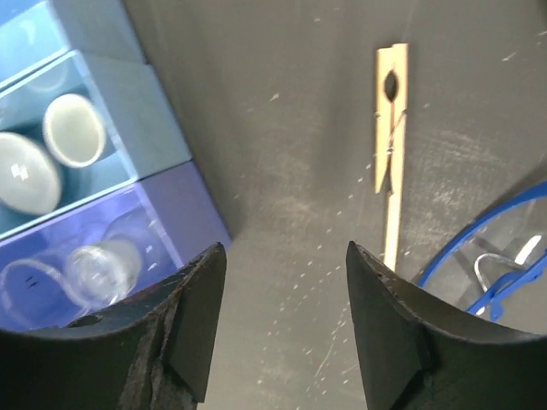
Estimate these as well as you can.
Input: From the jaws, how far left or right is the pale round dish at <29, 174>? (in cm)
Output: Maybe 19.2 cm left.
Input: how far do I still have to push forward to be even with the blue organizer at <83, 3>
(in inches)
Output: 5.6 in more.
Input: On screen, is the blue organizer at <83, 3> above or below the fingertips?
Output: In the image, the blue organizer at <83, 3> is above the fingertips.
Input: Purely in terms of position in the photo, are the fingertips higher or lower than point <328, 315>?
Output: In the photo, the fingertips appear higher than point <328, 315>.
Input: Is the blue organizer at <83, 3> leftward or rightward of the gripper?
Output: left
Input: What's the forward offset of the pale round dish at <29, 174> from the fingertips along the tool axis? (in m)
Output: 0.107 m in the pointing direction.
